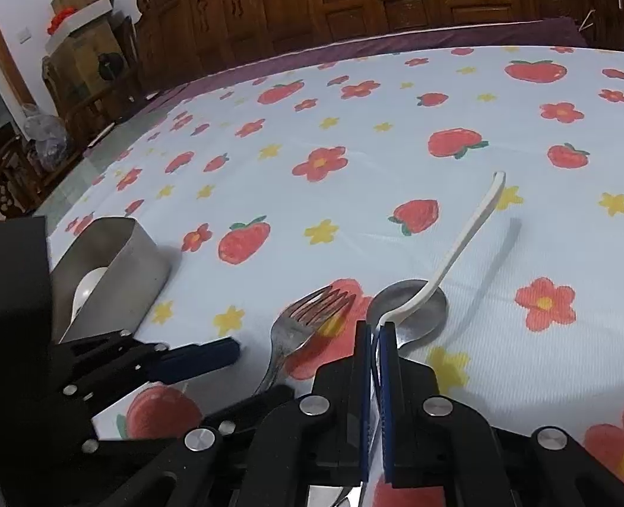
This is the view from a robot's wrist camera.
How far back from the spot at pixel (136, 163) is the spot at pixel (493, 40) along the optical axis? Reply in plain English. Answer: Looks like 0.130 m.
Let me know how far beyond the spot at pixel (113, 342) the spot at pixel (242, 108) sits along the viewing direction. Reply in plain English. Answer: by 0.376 m
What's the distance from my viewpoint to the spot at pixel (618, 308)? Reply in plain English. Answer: Depth: 0.141 m.
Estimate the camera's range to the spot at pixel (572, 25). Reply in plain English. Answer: Its depth is about 0.660 m.
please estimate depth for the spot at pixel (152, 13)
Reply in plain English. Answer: 1.496 m, roughly.
